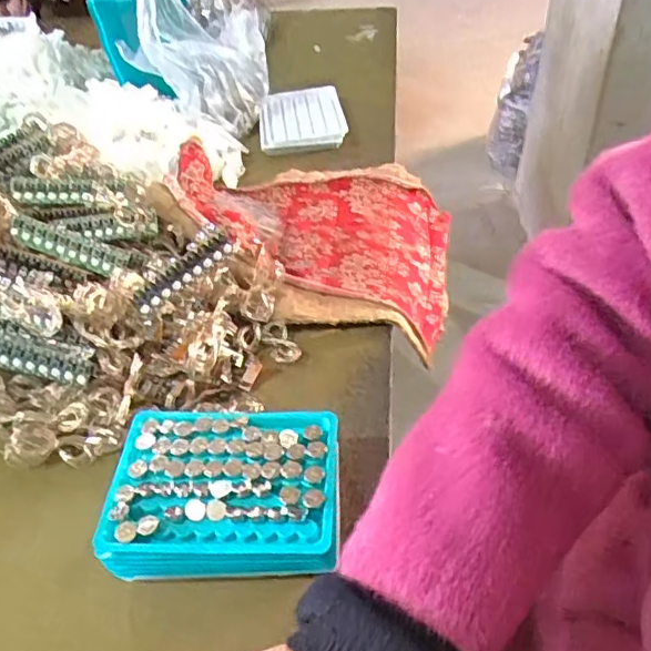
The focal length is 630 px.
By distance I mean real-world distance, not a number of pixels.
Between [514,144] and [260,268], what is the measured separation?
5.459 feet

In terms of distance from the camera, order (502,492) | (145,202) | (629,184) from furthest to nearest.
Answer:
(145,202) → (629,184) → (502,492)

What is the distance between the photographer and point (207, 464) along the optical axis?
0.381 meters

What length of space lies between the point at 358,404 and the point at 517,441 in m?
0.211

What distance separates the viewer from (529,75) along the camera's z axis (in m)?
1.872

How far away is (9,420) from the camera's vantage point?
0.462 metres

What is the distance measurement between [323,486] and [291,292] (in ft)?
0.676

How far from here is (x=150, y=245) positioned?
1.820 ft

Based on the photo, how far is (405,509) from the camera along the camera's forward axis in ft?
0.865

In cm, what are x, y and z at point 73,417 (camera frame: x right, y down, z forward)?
(-17.8, 6.5, 45.2)

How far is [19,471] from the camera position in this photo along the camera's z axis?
441 millimetres

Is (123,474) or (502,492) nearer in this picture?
(502,492)

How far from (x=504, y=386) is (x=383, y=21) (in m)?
0.941

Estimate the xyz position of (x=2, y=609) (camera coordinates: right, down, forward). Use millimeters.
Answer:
(-189, 166, 374)

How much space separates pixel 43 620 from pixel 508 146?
6.268 ft

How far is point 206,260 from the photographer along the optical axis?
1.568 feet

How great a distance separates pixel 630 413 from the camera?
0.908 feet

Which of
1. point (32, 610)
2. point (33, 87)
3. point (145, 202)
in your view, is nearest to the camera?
point (32, 610)

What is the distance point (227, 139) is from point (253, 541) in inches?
20.26

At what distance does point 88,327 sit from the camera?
1.537ft

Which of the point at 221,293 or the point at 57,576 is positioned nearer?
the point at 57,576

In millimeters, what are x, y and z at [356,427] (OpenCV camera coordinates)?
(22, 73, 452)

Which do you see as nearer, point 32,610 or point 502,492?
point 502,492
